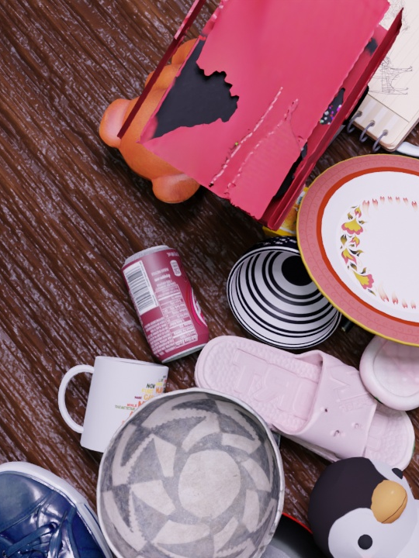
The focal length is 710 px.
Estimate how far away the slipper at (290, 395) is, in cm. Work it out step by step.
Edge pixels: (208, 342), (413, 453)
Real size across the line of sight ≈ 23.3 cm
Size in the image = √((413 - 208)² + (453 - 342)²) = 233 px
Depth = focal length · real size / size in the image = 710 · 23.3 / 233 = 71.0 cm
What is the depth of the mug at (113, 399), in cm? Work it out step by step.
Edge pixels: (164, 365), (83, 447)
Real size across the line of sight ≈ 11.9 cm
Size in the image = √((164 - 83)² + (447 - 365)²) = 115 px
Depth = focal length · real size / size in the image = 710 · 11.9 / 115 = 73.5 cm
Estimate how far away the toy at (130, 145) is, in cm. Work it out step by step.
Edge pixels: (180, 44), (178, 203)
Real size across the line of sight ≈ 17.0 cm
Size in the image = √((180 - 178)² + (203 - 44)²) = 159 px
Depth = focal length · real size / size in the image = 710 · 17.0 / 159 = 75.9 cm
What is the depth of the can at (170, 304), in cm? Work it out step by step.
Edge pixels: (145, 249), (186, 355)
Real size across the line of sight ≈ 12.1 cm
Size in the image = √((186 - 145)² + (355 - 249)²) = 114 px
Depth = focal length · real size / size in the image = 710 · 12.1 / 114 = 75.4 cm
